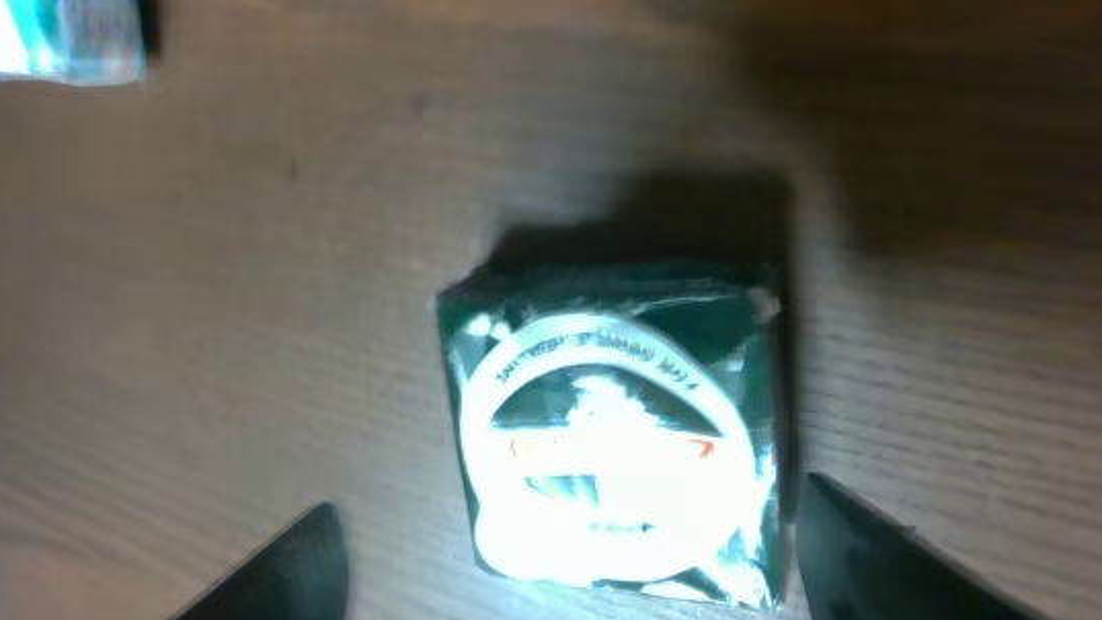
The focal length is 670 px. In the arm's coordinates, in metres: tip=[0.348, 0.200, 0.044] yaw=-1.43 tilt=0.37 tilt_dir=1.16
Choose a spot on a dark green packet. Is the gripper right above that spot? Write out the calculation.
Dark green packet: pixel (616, 376)
Spot straight below the gripper: (597, 458)
Gap right in the picture ≈ 0.003 m
Gap up in the picture ≈ 0.016 m
Picture right, in the arm's axes = (cos(yaw), sin(yaw)) = (cos(-1.43), sin(-1.43)) = (0.140, -0.990)
Picture up, in the arm's axes = (-sin(yaw), cos(yaw)) = (0.990, 0.140)
Move = gap right × picture right + gap up × picture up = 0.003 × (0.140, -0.990) + 0.016 × (0.990, 0.140) = (0.016, -0.001) m
New position = tip + move = (0.348, 0.200) + (0.016, -0.001) = (0.364, 0.199) m
Length of the move = √(0.016² + (-0.001)²) = 0.016 m
Lined up (within 0.02 m)? 0.016 < 0.02, so yes
